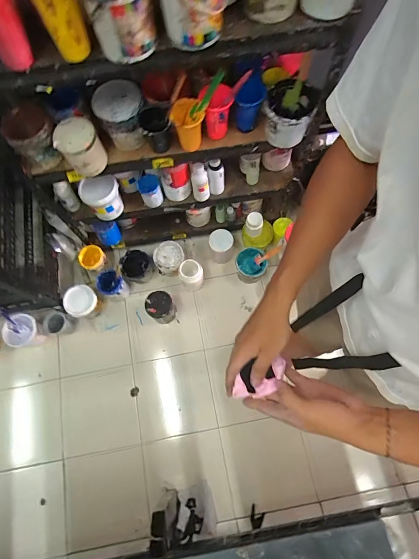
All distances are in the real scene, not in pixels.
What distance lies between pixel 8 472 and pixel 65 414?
0.887ft

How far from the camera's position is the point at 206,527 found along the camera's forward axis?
1113 millimetres

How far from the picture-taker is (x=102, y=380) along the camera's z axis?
51.49 inches

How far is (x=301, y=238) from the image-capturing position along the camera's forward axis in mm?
438

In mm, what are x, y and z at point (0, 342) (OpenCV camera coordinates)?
(-880, 266, 1371)

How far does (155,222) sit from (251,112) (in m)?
0.59

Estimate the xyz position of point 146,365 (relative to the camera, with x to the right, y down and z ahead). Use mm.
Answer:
(-255, 348, 1313)

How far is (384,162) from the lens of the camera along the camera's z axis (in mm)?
322

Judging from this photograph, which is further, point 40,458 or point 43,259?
point 43,259

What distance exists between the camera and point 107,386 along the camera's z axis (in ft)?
4.26

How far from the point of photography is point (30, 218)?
1313mm

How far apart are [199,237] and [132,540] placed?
1146 millimetres

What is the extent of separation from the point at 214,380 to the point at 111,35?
107.3cm

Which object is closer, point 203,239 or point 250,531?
point 250,531

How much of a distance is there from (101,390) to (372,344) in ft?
3.60

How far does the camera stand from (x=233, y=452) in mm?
1212

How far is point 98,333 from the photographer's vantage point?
4.410 feet

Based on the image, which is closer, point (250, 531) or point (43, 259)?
point (250, 531)

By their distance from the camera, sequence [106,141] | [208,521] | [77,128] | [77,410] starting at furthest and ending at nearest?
[77,410] → [208,521] → [106,141] → [77,128]

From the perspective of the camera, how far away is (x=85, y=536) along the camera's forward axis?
43.92 inches

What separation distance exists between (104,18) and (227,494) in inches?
54.05

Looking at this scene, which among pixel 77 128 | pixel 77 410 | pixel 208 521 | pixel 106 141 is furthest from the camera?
pixel 77 410

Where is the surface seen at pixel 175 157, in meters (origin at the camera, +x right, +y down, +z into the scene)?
(-0.097, -0.344, 0.926)
